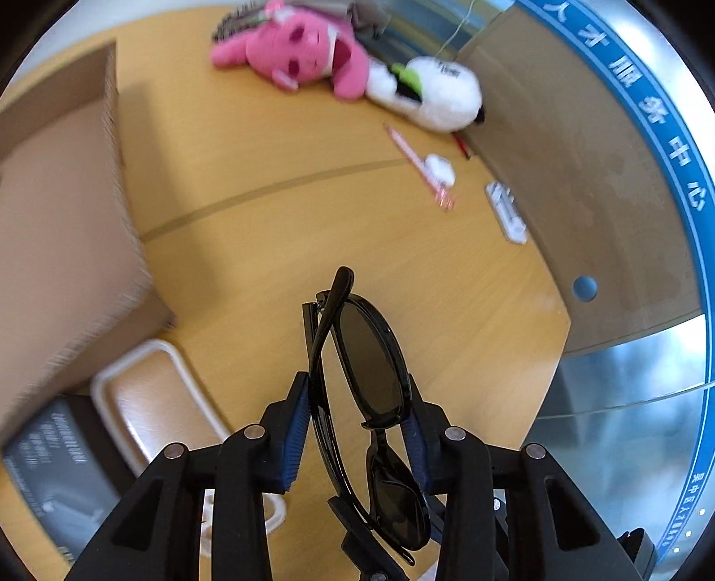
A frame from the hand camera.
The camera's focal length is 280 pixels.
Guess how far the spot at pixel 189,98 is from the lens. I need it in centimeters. approximately 22.8 centimeters
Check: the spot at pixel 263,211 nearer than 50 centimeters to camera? yep
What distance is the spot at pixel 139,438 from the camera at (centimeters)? approximately 12.2 centimeters
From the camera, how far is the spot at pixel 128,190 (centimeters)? approximately 17.0 centimeters
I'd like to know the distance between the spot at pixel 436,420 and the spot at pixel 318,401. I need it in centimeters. approximately 5.6 centimeters
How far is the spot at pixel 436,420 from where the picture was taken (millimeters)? approximately 82 millimeters
